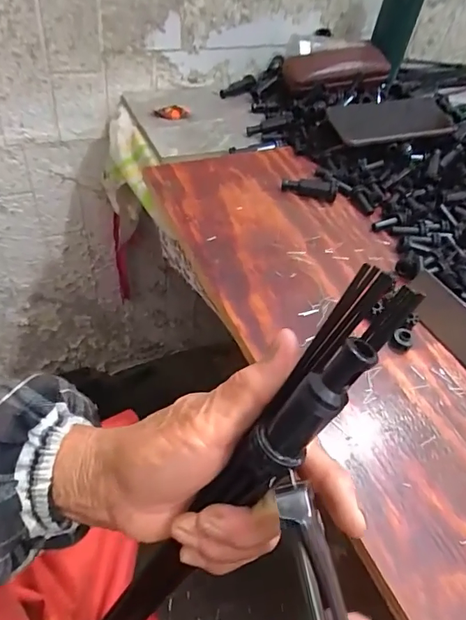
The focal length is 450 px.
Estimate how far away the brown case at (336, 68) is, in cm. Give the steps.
Endpoints: (282, 76), (390, 63)
Actual span ≈ 15.6 cm
Span in pixels = √((390 - 282)² + (76 - 63)²) = 109 px
Distance from the camera = focal length · actual span / span in pixels = 450 · 15.6 / 109 = 64.4 cm
